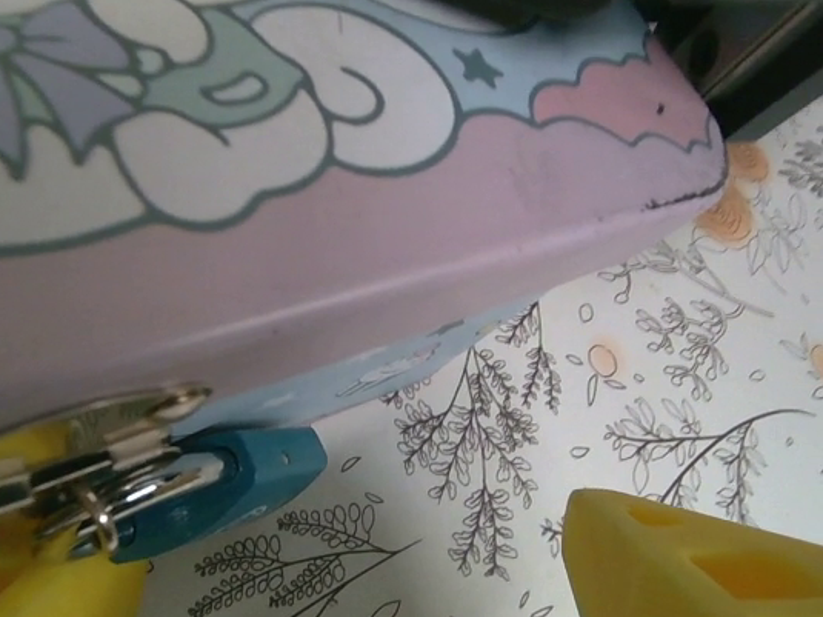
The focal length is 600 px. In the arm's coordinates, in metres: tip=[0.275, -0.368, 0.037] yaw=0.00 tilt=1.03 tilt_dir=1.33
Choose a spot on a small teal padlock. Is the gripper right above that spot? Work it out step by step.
Small teal padlock: at (233, 483)
Where the gripper would land: (315, 538)
Error right in the picture ≈ -0.023 m
Error up in the picture ≈ 0.000 m
Picture right, in the arm's axes = (cos(yaw), sin(yaw)) = (cos(0.00), sin(0.00)) = (1.000, 0.000)
Picture up, in the arm's axes = (-sin(yaw), cos(yaw)) = (0.000, 1.000)
Move = error right · picture right + error up · picture up = -0.023 · (1.000, 0.000) + 0.000 · (0.000, 1.000) = (-0.023, 0.000) m
Target = tip + move = (0.275, -0.368) + (-0.023, 0.000) = (0.252, -0.368) m
Length of the move = √((-0.023)² + 0.000²) = 0.023 m
Lined up (within 0.02 m)? 0.023 ≥ 0.02, so no
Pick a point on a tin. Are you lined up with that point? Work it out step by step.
Tin: at (309, 237)
Where the gripper would land: (315, 538)
Error right in the picture ≈ -0.026 m
Error up in the picture ≈ 0.010 m
Picture right, in the arm's axes = (cos(yaw), sin(yaw)) = (cos(0.00), sin(0.00)) = (1.000, 0.000)
Picture up, in the arm's axes = (-sin(yaw), cos(yaw)) = (0.000, 1.000)
Move = error right · picture right + error up · picture up = -0.026 · (1.000, 0.000) + 0.010 · (0.000, 1.000) = (-0.026, 0.010) m
Target = tip + move = (0.275, -0.368) + (-0.026, 0.010) = (0.249, -0.358) m
Length of the move = √((-0.026)² + 0.010²) = 0.028 m
Lined up (within 0.02 m)? 0.028 ≥ 0.02, so no
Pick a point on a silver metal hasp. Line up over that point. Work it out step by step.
Silver metal hasp: at (80, 460)
Where the gripper would land: (315, 538)
Error right in the picture ≈ -0.041 m
Error up in the picture ≈ -0.002 m
Picture right, in the arm's axes = (cos(yaw), sin(yaw)) = (cos(0.00), sin(0.00)) = (1.000, 0.000)
Picture up, in the arm's axes = (-sin(yaw), cos(yaw)) = (0.000, 1.000)
Move = error right · picture right + error up · picture up = -0.041 · (1.000, 0.000) + (-0.002) · (0.000, 1.000) = (-0.041, -0.002) m
Target = tip + move = (0.275, -0.368) + (-0.041, -0.002) = (0.234, -0.370) m
Length of the move = √((-0.041)² + (-0.002)²) = 0.041 m
Lined up to begin with (within 0.02 m)? 0.041 ≥ 0.02, so no
